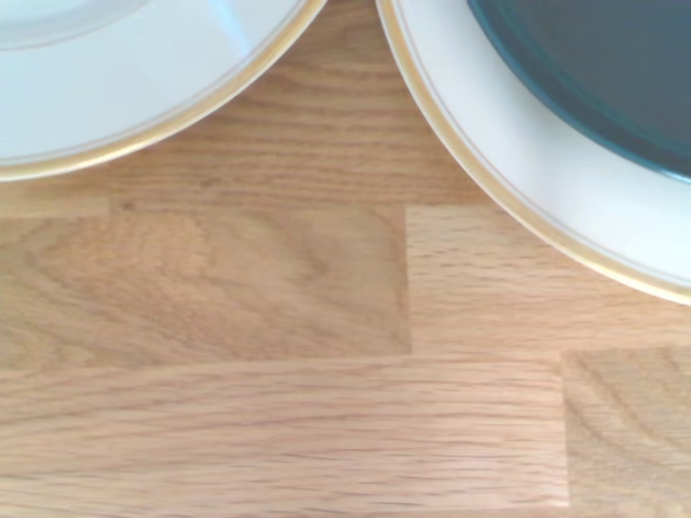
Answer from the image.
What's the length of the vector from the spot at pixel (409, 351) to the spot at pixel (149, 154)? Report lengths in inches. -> 4.1 inches
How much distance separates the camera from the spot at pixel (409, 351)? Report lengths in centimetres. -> 20.8 centimetres
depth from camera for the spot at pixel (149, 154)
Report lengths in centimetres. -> 20.6 centimetres
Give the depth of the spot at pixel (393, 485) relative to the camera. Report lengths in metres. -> 0.207 metres
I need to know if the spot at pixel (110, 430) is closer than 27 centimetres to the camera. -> Yes
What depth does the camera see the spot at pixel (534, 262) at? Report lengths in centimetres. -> 21.0 centimetres
